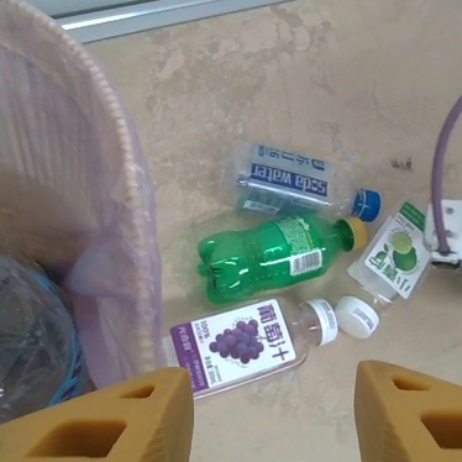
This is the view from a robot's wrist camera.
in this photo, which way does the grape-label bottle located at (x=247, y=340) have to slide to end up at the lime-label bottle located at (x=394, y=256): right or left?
right
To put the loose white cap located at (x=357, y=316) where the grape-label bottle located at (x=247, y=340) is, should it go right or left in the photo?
left
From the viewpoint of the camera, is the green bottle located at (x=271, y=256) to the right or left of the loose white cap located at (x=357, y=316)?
left
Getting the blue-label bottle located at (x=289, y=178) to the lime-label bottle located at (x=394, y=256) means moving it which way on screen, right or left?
right
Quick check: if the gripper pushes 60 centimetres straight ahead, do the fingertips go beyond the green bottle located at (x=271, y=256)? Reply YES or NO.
YES
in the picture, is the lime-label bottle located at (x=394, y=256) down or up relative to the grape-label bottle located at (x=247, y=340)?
up
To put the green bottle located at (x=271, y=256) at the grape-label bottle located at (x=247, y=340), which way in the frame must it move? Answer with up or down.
down
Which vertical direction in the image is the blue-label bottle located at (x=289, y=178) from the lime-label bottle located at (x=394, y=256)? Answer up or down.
up
